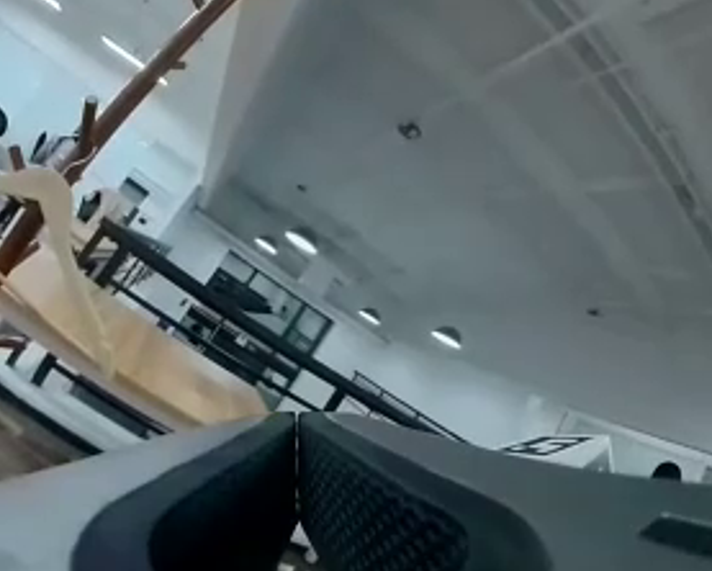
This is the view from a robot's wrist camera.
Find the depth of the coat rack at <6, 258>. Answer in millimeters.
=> Approx. 380 mm
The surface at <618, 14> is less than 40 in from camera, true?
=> No
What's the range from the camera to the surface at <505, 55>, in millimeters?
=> Approx. 2289 mm
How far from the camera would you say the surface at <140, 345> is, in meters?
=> Approx. 1.123 m
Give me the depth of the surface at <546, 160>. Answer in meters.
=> Approx. 2.990 m
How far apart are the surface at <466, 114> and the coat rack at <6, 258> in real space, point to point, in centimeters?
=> Approx. 321.6 cm
